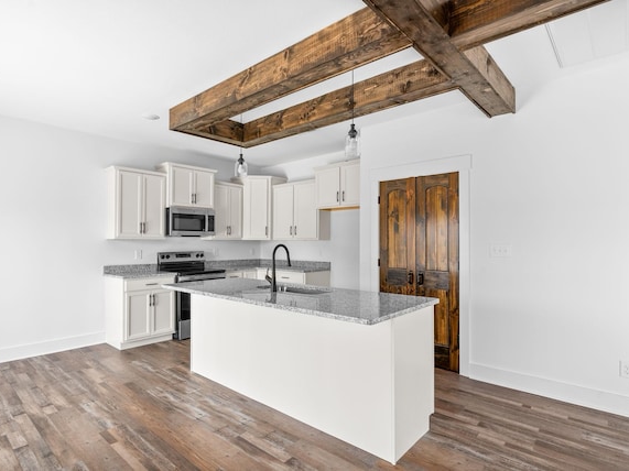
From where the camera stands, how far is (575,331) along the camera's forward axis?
3057 millimetres

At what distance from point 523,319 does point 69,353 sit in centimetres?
474

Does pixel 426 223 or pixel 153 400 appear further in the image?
pixel 426 223

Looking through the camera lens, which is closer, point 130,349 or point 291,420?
point 291,420

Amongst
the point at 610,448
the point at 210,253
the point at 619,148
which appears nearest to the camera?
the point at 610,448

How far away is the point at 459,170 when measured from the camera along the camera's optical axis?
11.9 feet

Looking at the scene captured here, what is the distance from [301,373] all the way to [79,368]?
2.55 meters

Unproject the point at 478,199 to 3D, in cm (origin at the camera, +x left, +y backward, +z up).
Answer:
(-154, -354, 34)

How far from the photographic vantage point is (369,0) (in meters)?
1.65

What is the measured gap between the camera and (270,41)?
2469mm

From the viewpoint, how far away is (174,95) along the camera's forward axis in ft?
11.0

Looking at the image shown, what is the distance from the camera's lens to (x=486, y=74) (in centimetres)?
260

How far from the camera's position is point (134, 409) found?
2769 millimetres

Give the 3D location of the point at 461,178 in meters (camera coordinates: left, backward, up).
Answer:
(-1.41, -3.62, 0.55)

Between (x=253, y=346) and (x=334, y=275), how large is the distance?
277cm

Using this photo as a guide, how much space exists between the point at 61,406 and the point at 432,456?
8.94 ft

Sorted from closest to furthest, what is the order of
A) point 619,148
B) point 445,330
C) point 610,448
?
point 610,448 < point 619,148 < point 445,330

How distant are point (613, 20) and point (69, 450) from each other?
4.23 metres

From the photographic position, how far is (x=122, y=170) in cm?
449

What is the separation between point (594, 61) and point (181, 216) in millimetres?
4570

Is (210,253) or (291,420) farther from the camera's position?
(210,253)

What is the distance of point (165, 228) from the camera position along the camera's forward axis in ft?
16.2

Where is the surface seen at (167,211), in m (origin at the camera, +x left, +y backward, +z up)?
(1.97, -4.91, 0.32)
